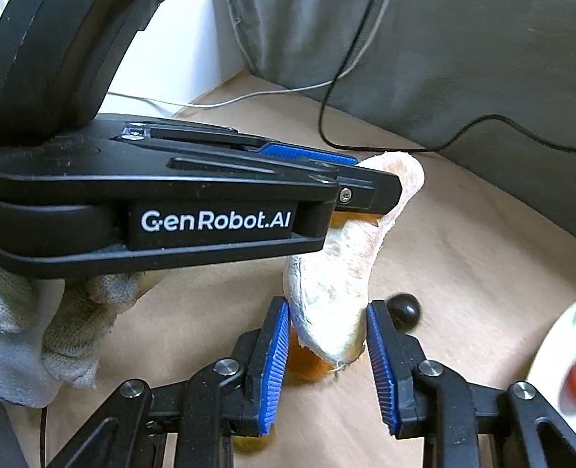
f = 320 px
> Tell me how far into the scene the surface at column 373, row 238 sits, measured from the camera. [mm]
I'd say 128 mm.
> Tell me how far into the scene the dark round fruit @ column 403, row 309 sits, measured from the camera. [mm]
I'd say 165 mm.
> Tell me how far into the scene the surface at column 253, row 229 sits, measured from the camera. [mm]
I'd say 66 mm.
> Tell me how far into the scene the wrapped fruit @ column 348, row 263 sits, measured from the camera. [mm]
I'd say 122 mm.
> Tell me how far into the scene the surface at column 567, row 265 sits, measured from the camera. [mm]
I'd say 165 mm.
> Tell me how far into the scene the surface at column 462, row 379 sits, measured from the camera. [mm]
I'd say 66 mm.
